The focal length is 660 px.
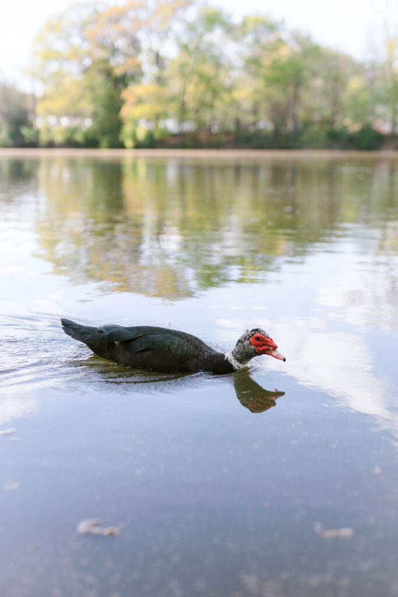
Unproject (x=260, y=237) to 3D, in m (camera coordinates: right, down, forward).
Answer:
(1.09, -1.08, 11.69)

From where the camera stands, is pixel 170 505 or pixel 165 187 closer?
pixel 170 505

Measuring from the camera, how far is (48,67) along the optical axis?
66125 millimetres

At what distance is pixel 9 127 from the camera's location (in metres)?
70.3

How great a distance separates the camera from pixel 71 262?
927 cm

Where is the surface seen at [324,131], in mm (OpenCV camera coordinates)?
(11673, -15555, 61656)

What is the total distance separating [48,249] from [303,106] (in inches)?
2545

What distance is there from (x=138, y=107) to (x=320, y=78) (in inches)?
925

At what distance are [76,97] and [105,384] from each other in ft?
208

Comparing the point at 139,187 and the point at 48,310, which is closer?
the point at 48,310

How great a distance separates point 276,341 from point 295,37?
67195 millimetres

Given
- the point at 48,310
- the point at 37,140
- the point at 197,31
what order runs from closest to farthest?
the point at 48,310 → the point at 197,31 → the point at 37,140

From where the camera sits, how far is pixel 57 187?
70.3 ft

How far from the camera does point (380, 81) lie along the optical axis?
226 feet

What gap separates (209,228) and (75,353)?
7.43m

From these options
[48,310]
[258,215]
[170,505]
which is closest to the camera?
[170,505]

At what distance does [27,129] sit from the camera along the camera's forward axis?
227 ft

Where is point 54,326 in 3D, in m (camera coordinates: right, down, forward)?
(-1.35, 0.26, 6.18)

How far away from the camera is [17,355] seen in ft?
17.9

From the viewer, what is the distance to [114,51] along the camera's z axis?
217 ft

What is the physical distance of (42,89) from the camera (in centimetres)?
7006

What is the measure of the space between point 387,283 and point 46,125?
6282 cm

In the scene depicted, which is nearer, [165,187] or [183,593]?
[183,593]
